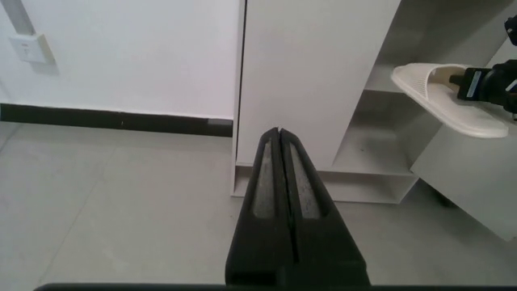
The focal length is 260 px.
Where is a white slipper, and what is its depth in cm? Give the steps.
Position in the image: (421, 79)
Edges: (414, 63), (506, 135)
Size in the image = sqrt((506 - 414)^2 + (135 - 63)^2) = 117 px
Actual size ≈ 17.1 cm
Distance = focal length * actual size / size in the image = 260 * 17.1 / 117 = 38.0 cm
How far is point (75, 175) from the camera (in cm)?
73.3
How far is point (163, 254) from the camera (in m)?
0.609
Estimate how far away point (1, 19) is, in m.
0.666
